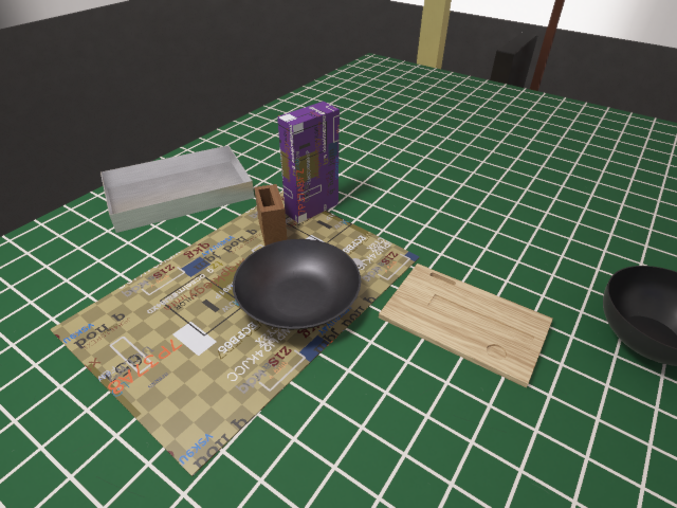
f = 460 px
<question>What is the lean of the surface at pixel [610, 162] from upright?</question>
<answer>90°</answer>
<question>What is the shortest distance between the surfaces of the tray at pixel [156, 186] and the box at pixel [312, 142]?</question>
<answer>86 millimetres</answer>
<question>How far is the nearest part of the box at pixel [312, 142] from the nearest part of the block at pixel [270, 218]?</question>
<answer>16 millimetres</answer>
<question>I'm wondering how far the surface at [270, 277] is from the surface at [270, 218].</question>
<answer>102 millimetres</answer>
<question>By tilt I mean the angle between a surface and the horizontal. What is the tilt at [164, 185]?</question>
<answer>0°</answer>
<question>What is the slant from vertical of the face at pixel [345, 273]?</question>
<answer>44°</answer>
